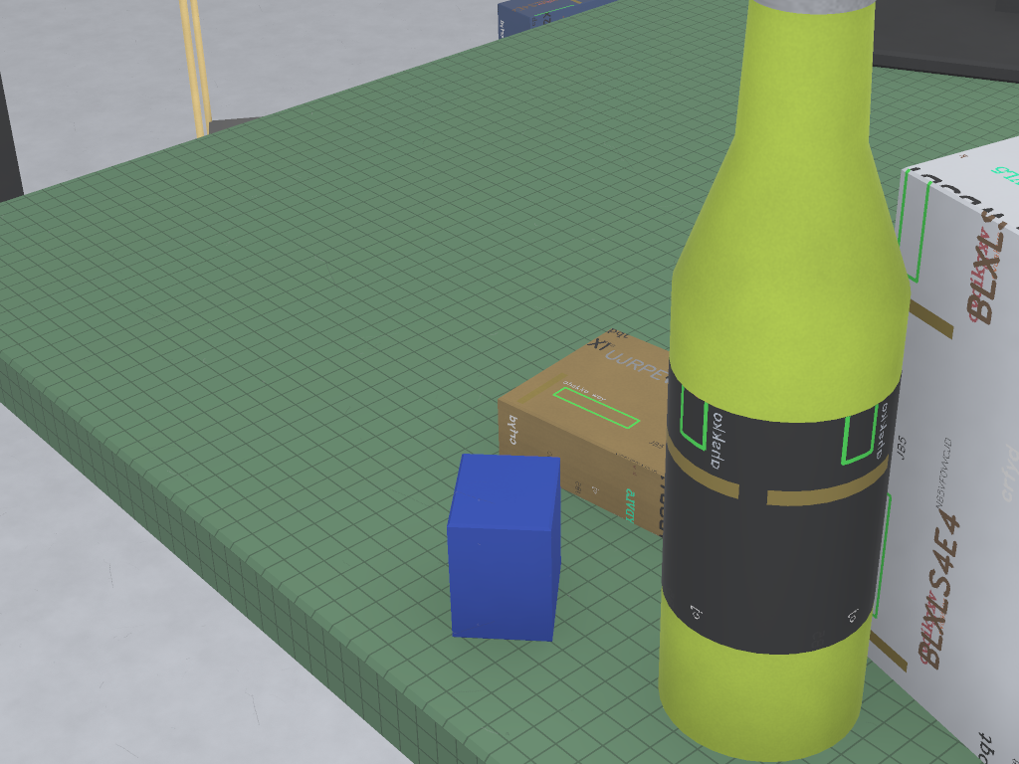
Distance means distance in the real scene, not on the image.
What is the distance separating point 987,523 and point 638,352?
0.20 m

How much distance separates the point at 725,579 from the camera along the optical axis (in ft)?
1.46

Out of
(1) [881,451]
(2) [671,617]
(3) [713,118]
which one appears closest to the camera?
(1) [881,451]

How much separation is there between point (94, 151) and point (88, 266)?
2086 millimetres

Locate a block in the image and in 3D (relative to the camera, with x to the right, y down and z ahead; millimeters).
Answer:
[505, 547], at (-1, 49, 500)

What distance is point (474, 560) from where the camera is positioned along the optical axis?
504mm

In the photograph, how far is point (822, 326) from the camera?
0.40 metres

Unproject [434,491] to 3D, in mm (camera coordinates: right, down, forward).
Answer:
(-26, 39, 587)

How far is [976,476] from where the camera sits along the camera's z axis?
0.44 metres

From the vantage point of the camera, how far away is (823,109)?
1.260ft

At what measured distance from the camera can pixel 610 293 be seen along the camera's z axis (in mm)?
705

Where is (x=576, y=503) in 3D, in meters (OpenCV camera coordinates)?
(0.023, 0.042, 0.579)

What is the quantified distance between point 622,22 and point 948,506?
58.6 centimetres

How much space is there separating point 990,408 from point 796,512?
0.06m

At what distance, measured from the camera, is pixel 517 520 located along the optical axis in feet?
1.64

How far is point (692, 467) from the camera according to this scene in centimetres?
43.5

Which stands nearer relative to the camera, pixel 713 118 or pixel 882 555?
pixel 882 555

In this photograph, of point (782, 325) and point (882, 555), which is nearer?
point (782, 325)
